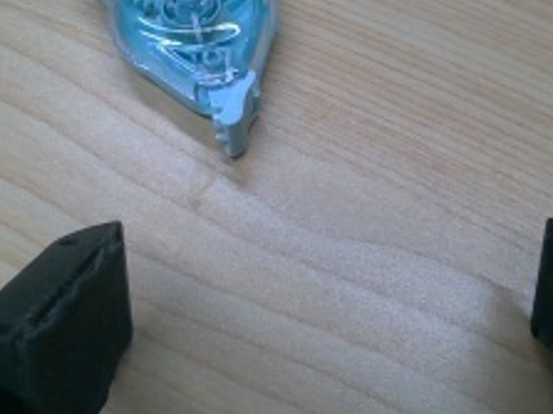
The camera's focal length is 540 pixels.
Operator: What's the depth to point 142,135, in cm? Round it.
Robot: 13
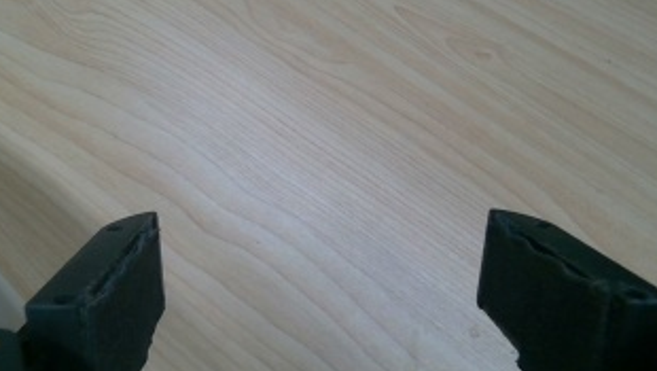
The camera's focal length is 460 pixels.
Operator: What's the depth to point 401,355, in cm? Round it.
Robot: 19
